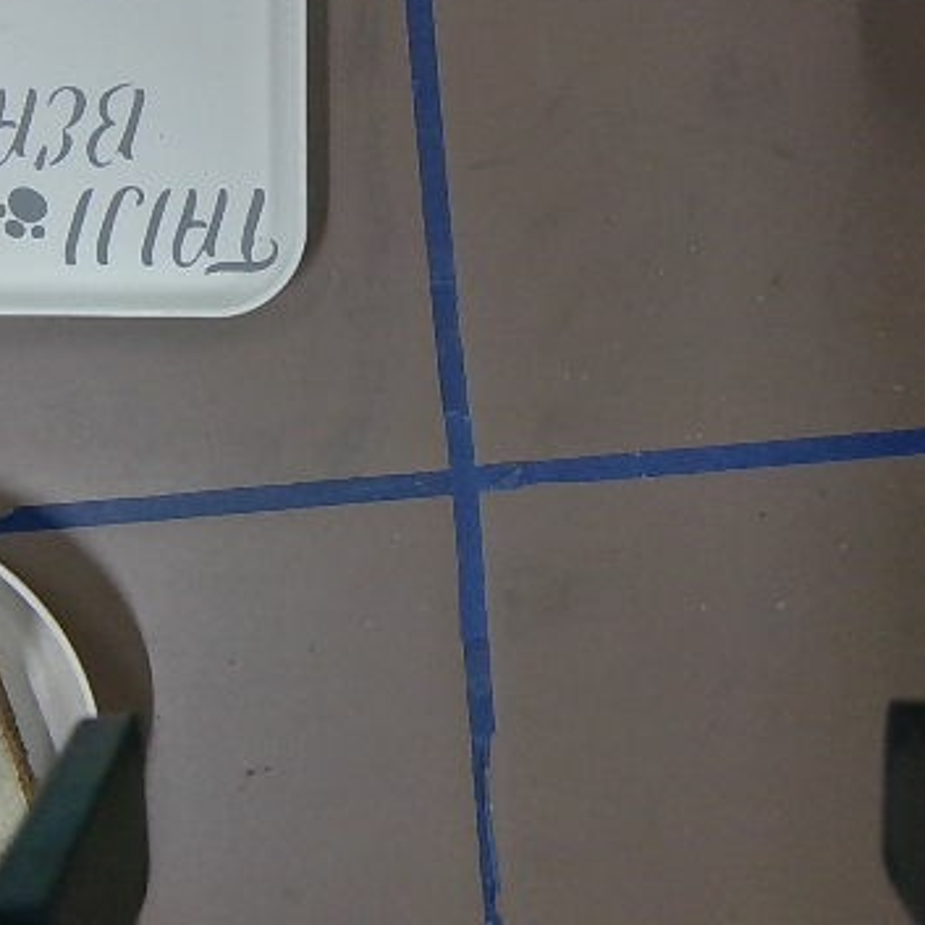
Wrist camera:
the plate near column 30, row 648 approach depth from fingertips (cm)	31
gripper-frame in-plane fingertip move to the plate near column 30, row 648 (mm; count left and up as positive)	(164, -115)
